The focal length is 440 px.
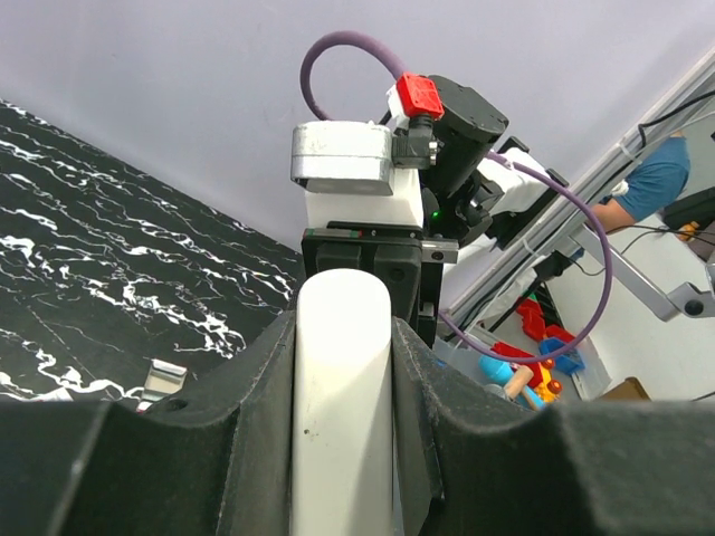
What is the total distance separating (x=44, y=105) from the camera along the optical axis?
2.388 ft

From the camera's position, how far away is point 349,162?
176 mm

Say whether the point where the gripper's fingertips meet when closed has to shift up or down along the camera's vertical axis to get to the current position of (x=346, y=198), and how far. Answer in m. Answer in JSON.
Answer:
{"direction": "up", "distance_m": 0.054}

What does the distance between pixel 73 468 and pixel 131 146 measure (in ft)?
2.766

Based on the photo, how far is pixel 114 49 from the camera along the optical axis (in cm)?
67.5

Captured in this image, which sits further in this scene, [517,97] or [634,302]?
[634,302]

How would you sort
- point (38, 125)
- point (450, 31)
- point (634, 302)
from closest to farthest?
point (450, 31)
point (38, 125)
point (634, 302)

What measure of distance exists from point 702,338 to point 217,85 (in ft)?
8.175

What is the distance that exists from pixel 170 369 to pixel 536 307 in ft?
9.451

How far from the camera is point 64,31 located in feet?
2.206

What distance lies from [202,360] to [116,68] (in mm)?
493

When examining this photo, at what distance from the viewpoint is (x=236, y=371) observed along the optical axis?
9.2cm

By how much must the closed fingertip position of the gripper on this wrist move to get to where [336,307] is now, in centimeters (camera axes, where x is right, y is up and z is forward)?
(-0.2, 0.8, -2.6)

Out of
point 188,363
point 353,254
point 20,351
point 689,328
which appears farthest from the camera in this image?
point 689,328

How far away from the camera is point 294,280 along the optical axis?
0.761 m

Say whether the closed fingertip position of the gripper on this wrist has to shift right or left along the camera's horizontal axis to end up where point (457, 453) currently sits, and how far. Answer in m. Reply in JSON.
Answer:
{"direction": "right", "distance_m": 0.016}

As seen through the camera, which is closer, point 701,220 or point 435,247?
point 435,247

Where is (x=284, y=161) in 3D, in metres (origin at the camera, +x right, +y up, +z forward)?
(-0.110, 0.187, 0.741)

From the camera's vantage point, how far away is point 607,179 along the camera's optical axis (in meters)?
0.662

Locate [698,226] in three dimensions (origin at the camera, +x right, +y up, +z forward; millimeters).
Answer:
(2179, 284, 2694)

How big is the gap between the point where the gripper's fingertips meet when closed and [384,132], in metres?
0.080

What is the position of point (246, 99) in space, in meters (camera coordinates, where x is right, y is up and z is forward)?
(-0.164, 0.273, 0.692)

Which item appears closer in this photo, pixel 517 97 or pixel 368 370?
pixel 368 370

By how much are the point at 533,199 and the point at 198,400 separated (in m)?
0.516

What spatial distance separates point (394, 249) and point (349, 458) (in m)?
0.114

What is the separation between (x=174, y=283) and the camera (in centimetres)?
62.0

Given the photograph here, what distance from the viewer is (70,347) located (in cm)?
48.1
